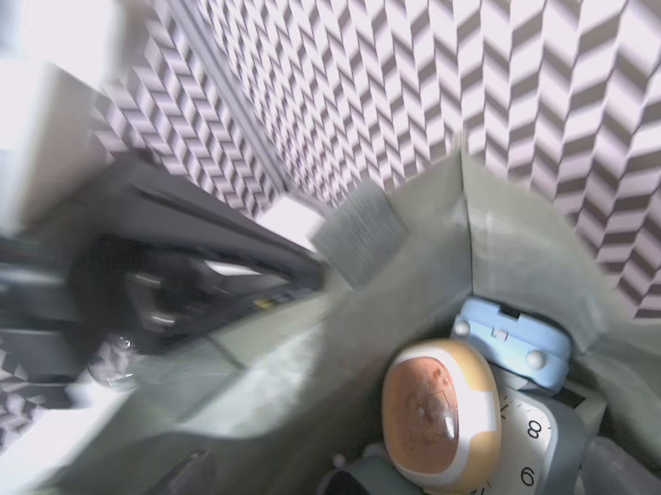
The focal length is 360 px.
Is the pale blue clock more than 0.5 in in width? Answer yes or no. Yes.
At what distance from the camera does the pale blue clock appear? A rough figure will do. 8 in.
